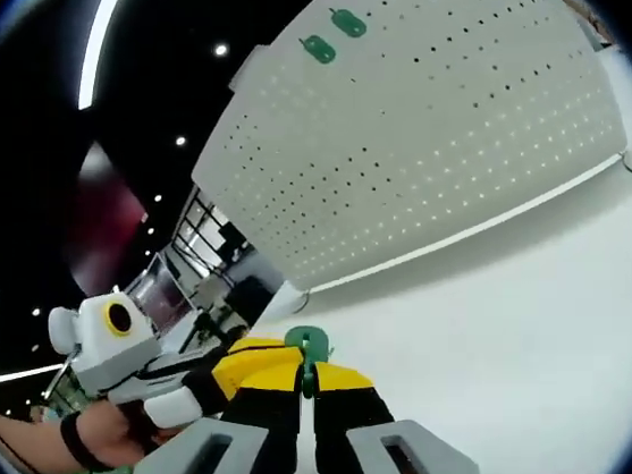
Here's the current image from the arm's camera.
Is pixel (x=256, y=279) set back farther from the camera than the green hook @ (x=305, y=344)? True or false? true
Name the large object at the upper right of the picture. A white perforated board
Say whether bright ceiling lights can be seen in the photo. Yes, they can.
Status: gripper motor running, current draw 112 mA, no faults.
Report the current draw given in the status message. 112 mA
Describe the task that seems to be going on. A small green piece is being handled with grippers, perhaps to hang it on a pegboard.
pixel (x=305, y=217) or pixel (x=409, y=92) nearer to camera pixel (x=409, y=92)
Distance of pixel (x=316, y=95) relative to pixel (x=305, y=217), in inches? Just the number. 7.8
